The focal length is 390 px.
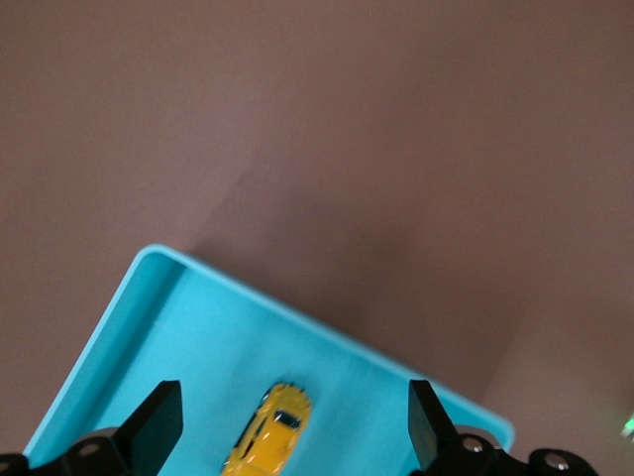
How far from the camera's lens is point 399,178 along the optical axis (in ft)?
1.248

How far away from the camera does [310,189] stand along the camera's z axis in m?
0.365

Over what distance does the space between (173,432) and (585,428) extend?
1.561 feet

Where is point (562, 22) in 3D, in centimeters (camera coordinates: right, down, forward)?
(25.9, -23.5, 40.7)

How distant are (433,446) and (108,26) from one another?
39.4 centimetres

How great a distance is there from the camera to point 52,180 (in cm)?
32.5

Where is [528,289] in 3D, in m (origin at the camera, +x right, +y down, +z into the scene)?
(0.224, 0.050, 0.410)

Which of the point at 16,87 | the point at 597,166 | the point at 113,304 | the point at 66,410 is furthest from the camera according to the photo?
the point at 597,166

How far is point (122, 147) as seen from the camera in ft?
1.097

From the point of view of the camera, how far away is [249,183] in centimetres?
35.5

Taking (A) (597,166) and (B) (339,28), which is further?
(A) (597,166)

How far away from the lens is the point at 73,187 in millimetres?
328

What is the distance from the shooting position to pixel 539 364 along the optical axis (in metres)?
0.415

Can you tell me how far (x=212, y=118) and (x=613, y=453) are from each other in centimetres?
56.6

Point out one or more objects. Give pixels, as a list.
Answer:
- dark window (287, 419)

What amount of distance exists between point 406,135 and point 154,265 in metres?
0.261

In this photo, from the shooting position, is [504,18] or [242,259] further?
[504,18]

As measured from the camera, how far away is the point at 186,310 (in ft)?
1.145
